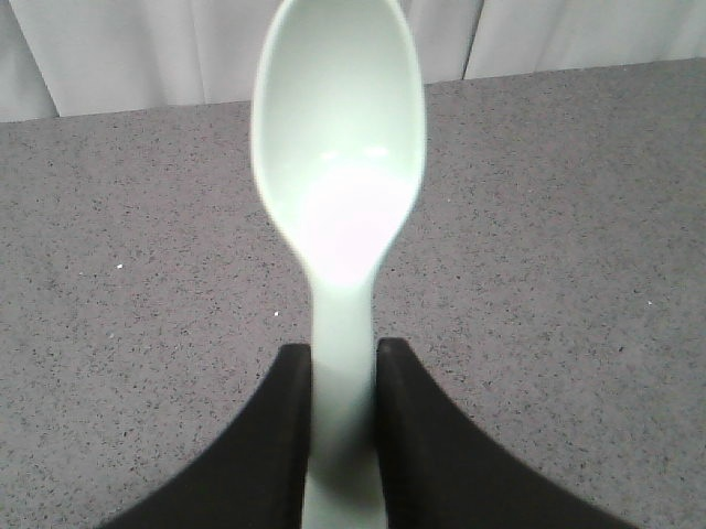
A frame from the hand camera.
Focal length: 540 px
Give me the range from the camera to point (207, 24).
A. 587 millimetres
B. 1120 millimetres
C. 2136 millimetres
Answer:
A
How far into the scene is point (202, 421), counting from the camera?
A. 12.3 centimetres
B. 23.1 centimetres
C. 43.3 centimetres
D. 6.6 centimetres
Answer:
C
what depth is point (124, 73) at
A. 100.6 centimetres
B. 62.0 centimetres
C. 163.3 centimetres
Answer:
B
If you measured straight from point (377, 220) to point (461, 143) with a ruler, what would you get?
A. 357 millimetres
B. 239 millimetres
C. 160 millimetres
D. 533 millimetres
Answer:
D
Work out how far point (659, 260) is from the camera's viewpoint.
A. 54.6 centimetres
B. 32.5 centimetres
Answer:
A
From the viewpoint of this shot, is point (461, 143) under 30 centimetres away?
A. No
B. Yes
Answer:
A
